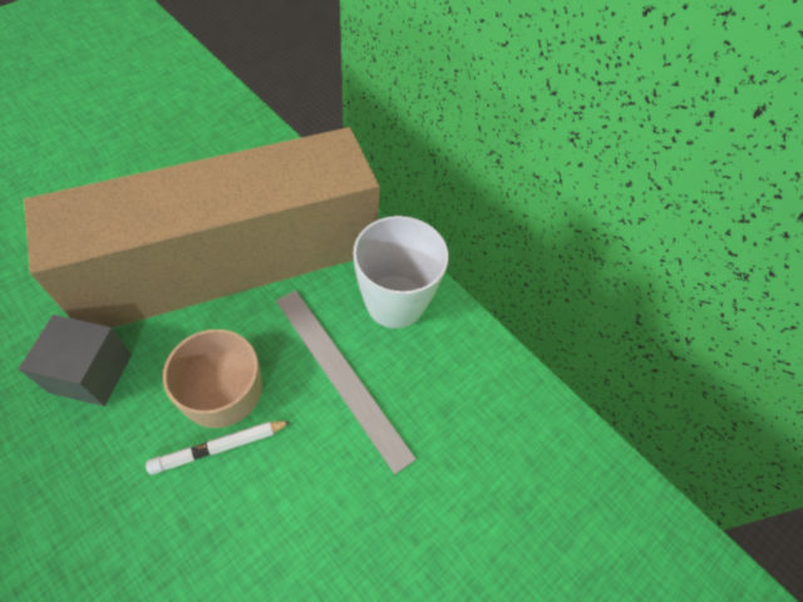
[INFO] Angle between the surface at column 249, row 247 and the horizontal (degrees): 90
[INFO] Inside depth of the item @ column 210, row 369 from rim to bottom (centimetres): 2.6
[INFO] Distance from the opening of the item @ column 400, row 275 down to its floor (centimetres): 6.0
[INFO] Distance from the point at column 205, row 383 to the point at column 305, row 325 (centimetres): 7.9
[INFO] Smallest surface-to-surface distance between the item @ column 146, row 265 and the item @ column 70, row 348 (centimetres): 0.5
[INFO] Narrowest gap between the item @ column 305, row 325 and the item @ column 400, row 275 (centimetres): 3.5
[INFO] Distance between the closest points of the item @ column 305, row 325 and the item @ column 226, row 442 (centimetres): 3.8
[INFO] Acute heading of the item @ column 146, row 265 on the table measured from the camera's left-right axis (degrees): 22
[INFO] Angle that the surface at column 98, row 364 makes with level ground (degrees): 89
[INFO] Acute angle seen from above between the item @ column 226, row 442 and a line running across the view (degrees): 21
